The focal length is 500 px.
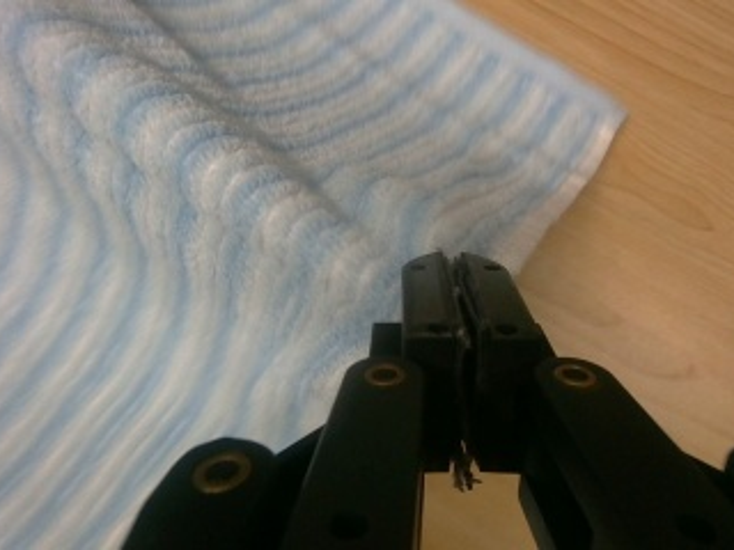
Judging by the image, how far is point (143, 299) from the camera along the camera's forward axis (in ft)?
0.64

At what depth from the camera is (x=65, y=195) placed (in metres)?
0.20

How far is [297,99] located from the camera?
0.681ft

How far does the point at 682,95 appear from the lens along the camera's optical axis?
214 mm

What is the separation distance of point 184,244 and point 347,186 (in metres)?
0.06

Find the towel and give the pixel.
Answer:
(145, 207)

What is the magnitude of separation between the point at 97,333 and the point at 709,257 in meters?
0.24

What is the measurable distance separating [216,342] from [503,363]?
0.14 metres

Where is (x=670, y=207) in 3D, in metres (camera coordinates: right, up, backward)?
(0.128, 0.029, -0.201)

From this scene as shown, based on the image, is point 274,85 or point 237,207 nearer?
point 237,207

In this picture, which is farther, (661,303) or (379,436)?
(661,303)

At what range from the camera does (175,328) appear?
191 mm

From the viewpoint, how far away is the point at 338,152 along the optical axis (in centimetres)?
20.3

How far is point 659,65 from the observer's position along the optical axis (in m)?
0.22

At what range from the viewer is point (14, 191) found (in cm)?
20.2

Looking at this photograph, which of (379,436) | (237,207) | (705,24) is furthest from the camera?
(705,24)

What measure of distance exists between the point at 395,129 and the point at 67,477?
0.18 meters

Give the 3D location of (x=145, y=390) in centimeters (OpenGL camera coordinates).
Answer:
(-8.1, -4.3, -18.9)
